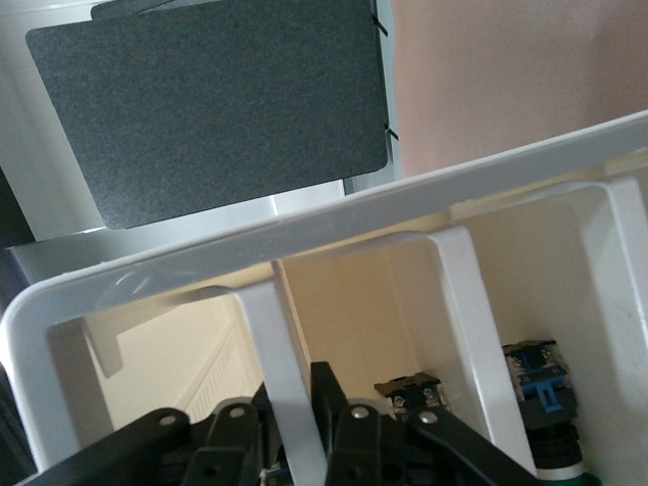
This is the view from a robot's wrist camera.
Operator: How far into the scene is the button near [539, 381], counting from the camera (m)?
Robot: The depth is 0.202 m.
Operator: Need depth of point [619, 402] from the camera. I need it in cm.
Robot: That's 17.0 cm.
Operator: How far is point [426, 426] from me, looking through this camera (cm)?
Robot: Roughly 10.9 cm.
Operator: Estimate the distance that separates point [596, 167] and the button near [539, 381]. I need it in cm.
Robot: Roughly 11.9 cm in a straight line.
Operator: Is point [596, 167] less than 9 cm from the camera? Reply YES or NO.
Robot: NO
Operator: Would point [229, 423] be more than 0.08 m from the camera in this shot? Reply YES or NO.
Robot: YES
